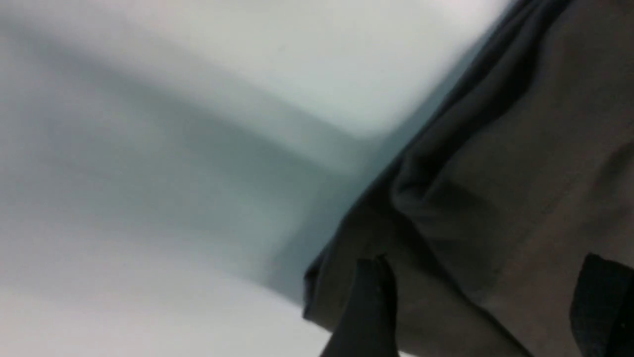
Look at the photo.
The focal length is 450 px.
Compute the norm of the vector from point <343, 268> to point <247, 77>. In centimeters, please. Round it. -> Roughly 7 cm
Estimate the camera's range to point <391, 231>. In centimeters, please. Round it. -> Roughly 15 cm
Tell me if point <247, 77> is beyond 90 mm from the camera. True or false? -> True
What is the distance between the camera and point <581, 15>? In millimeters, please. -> Roughly 126 mm
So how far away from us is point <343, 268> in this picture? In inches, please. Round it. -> Roughly 6 in
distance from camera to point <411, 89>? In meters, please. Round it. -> Roughly 0.13 m
